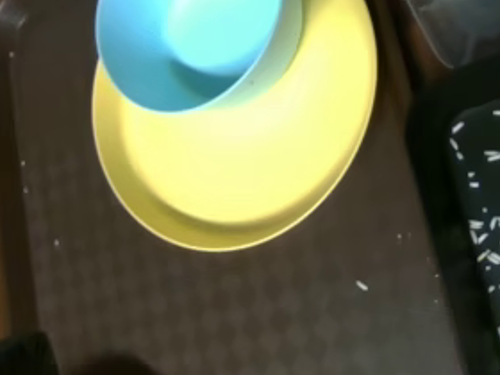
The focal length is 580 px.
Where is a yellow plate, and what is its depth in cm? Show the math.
Location: (222, 174)
Endpoints: (121, 202), (367, 12)
Apparent size = √((367 - 121)² + (202 - 12)²) = 311 px
True size ≈ 18.1 cm
Distance = focal length × true size / apparent size = 580 × 18.1 / 311 = 33.8 cm
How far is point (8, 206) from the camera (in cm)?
40.0
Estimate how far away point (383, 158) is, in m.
0.298
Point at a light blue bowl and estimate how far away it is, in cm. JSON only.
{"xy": [199, 2], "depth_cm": 35.0}
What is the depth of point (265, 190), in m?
0.321
